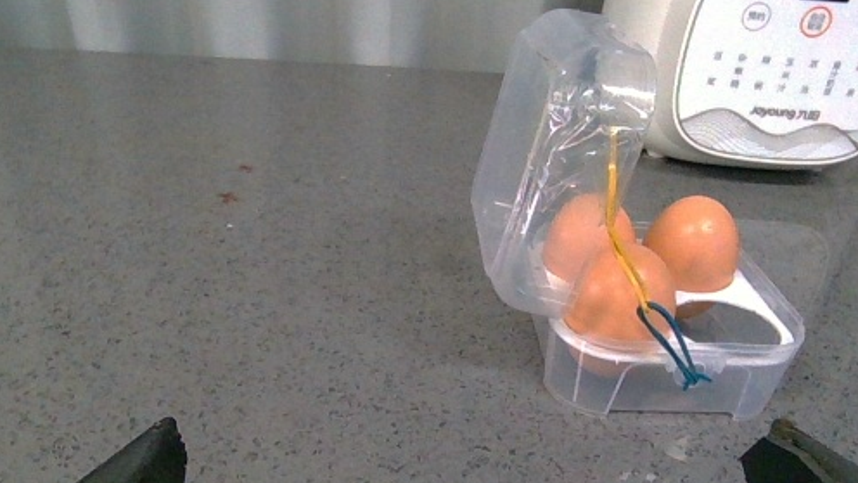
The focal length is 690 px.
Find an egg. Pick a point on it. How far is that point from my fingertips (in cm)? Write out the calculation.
Where the fingertips would meet: at (464, 445), depth ≈ 10.2 cm
Egg: at (694, 236), depth ≈ 29.4 cm
Ahead = object depth - fingertip depth = 29.4 - 10.2 = 19.2 cm
Right of the fingertips ≈ 11.5 cm
Down from the fingertips ≈ -4.8 cm
Total distance = √(ahead² + right² + down²) = √(19.2² + 11.5² + (-4.8)²) = 22.9 cm
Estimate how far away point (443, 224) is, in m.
0.412
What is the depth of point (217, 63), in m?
0.730
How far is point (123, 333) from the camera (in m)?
0.305
